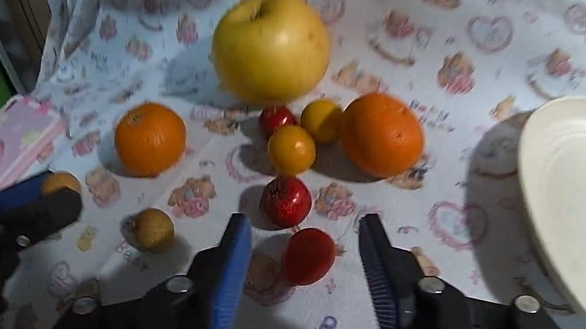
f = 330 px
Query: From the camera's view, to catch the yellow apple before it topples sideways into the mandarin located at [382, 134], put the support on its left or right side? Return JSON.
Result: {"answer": "right"}
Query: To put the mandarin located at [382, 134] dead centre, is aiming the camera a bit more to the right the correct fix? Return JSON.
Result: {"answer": "yes"}
